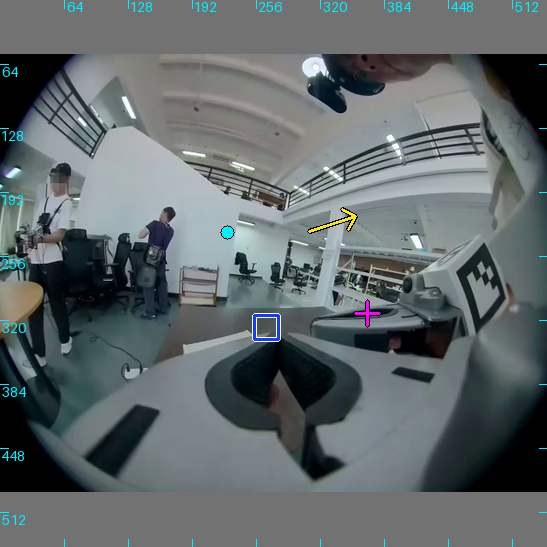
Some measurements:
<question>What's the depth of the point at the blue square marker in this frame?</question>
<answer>Approx. 0.71 metres.</answer>
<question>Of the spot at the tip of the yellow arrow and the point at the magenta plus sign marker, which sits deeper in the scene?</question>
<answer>The spot at the tip of the yellow arrow.</answer>
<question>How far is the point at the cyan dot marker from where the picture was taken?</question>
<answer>Approx. 2.57 metres.</answer>
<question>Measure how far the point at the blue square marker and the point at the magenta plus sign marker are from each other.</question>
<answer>Approx. 0.67 metres.</answer>
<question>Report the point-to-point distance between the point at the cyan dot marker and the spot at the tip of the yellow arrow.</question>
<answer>Approx. 3.49 metres.</answer>
